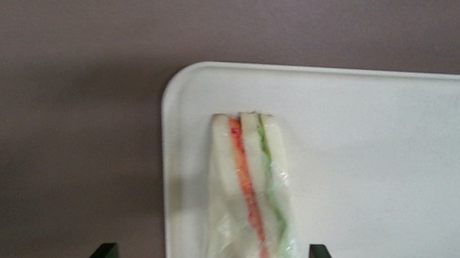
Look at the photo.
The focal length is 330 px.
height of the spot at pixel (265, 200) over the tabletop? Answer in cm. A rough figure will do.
3 centimetres
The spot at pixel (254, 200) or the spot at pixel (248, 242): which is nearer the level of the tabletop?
The spot at pixel (254, 200)
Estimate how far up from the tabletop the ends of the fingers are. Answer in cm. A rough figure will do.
11 centimetres
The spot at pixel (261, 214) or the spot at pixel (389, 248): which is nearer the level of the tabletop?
The spot at pixel (389, 248)
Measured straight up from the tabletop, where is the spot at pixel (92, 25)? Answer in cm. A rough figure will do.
0 centimetres
